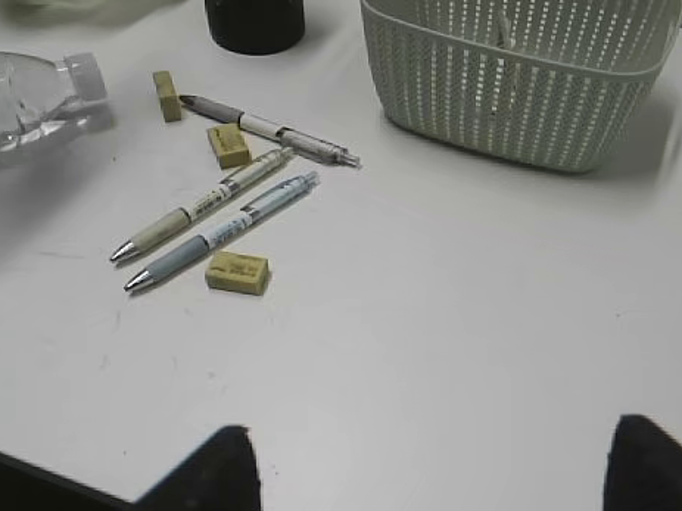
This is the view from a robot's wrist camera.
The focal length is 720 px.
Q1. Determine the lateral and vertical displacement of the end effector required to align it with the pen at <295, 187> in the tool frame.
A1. 3.4 in to the left, 1.7 in down.

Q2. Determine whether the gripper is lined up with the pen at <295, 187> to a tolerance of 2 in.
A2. No.

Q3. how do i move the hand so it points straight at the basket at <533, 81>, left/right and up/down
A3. 2.7 in to the right, 0.9 in up.

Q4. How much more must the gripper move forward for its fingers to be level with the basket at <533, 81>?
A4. Around 14.7 in.

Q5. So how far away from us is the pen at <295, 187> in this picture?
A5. Around 18.8 in.

